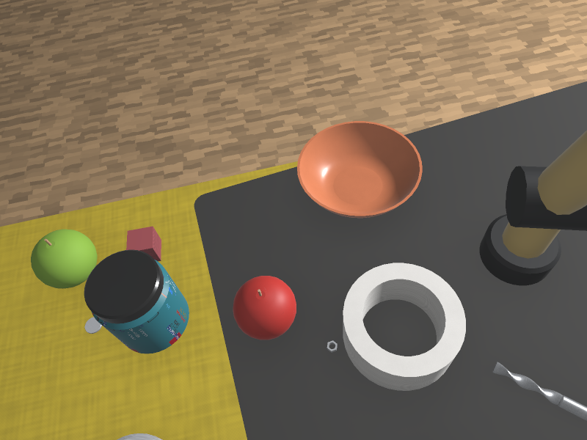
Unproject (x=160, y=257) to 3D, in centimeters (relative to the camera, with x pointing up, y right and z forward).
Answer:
(-4.4, -15.7, 53.9)

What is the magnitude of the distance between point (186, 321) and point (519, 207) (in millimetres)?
344

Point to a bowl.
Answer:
(359, 169)

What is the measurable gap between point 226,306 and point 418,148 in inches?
12.61

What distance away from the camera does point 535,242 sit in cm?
43.8

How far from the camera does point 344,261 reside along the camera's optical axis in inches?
20.38

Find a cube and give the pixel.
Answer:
(145, 241)

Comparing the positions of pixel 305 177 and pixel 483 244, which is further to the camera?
pixel 305 177

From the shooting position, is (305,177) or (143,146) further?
(143,146)

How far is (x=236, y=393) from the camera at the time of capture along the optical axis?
44.7cm

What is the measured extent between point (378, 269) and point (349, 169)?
17.5 centimetres

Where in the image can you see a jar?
(136,301)

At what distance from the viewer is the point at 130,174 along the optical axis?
1.554 meters

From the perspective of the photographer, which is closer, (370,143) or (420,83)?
(370,143)

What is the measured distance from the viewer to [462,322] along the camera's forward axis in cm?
41.8

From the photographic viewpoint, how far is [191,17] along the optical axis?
2052mm

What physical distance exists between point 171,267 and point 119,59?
5.509 feet

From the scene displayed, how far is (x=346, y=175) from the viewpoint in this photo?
58.1 centimetres

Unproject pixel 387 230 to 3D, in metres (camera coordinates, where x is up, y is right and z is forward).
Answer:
(-0.012, 0.110, 0.535)

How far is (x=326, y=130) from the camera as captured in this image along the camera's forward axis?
0.576 meters
